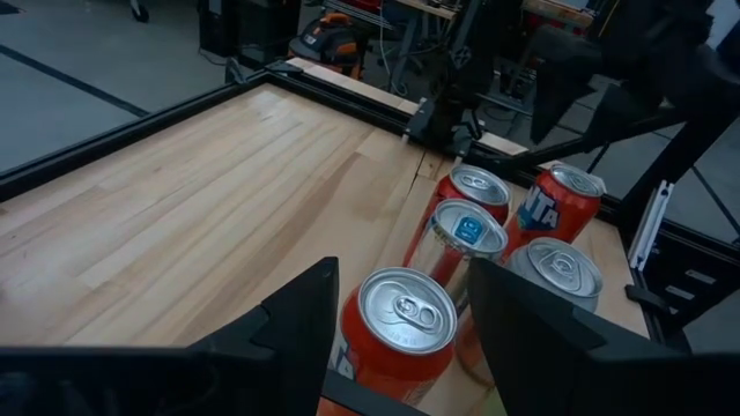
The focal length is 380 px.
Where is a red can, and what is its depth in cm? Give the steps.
Position in the image: (559, 207)
Edges: (524, 200), (576, 236)
Size in pixels = √((576 − 524)² + (236 − 200)²) = 63 px
Real size ≈ 6.2 cm
Distance from the camera = focal length × real size ÷ size in pixels = 380 × 6.2 ÷ 63 = 37.4 cm
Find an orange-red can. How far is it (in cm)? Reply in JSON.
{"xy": [391, 350], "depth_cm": 18.3}
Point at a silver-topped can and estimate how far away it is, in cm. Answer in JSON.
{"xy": [548, 261], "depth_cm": 25.9}
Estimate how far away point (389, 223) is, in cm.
51.7
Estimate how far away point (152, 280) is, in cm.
35.9
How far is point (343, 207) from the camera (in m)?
0.519
